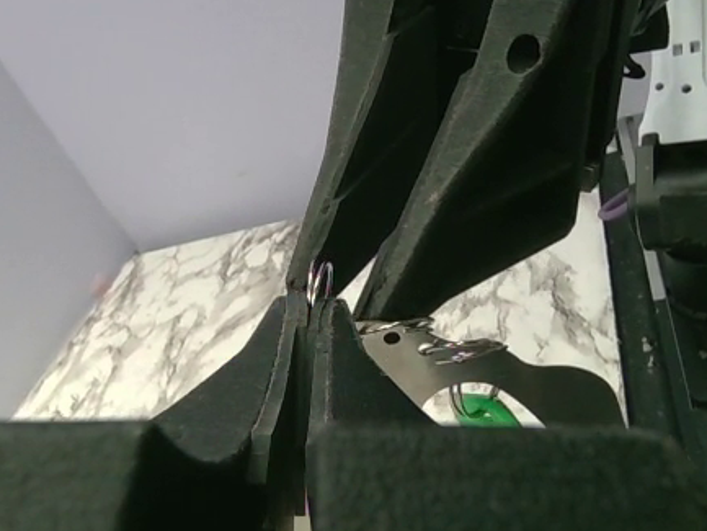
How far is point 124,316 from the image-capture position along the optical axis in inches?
34.59

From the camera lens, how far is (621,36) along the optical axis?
0.538 ft

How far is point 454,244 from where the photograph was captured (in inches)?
6.42

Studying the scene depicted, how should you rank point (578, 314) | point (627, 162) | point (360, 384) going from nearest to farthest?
1. point (360, 384)
2. point (578, 314)
3. point (627, 162)

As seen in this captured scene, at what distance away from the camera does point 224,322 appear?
2.511 ft

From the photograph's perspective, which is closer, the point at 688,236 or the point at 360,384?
the point at 360,384

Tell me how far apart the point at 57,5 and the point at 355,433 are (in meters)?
0.91

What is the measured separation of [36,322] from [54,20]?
40.2cm

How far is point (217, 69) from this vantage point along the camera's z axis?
805 mm

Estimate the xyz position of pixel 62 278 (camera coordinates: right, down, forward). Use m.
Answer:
(-0.418, 0.018, 0.911)

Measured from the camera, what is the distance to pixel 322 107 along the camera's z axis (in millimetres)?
811

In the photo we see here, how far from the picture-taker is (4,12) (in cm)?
81.1

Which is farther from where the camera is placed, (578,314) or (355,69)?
(578,314)

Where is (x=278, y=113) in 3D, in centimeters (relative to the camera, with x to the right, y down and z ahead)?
(-9.9, -20.0, 83.1)

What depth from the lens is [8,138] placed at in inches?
33.82

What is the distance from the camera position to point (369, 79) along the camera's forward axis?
17.2 cm

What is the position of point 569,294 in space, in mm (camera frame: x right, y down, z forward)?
(192, 26, 576)

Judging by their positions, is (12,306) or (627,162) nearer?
(627,162)

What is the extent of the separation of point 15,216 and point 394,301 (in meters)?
0.84

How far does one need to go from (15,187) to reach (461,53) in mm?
836

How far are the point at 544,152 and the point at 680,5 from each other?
1.097ft

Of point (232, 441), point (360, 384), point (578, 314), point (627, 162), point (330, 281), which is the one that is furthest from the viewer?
point (627, 162)

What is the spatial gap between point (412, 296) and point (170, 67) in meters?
0.75
